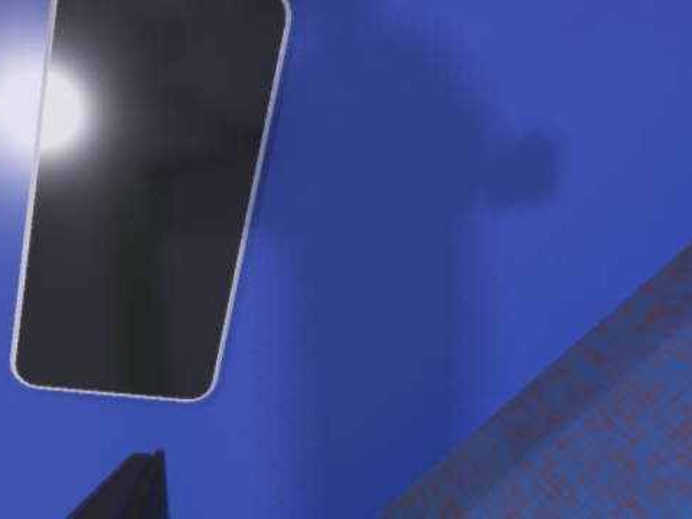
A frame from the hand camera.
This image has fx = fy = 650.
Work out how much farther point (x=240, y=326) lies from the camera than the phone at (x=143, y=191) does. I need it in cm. 3.5 centimetres
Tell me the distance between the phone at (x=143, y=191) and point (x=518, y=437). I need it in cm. 60.6 centimetres
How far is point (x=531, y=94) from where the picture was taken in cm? 26.4 centimetres
